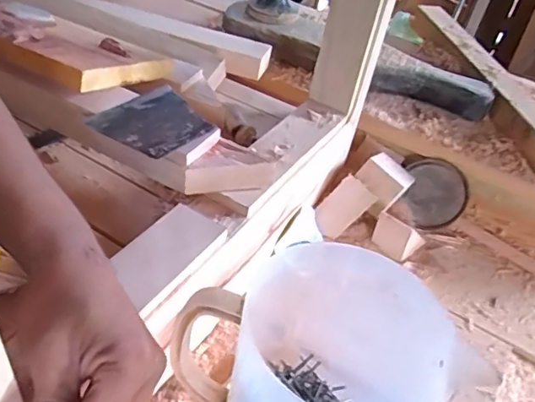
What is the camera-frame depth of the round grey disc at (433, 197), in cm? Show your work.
Edge pixels: (432, 157), (432, 230)
Physical size across the line of sight: about 9.8 cm
Apparent size = 230 - 157 = 73 px
Focal length: about 510 px
Distance from the camera = focal length * physical size / apparent size = 510 * 9.8 / 73 = 68.5 cm
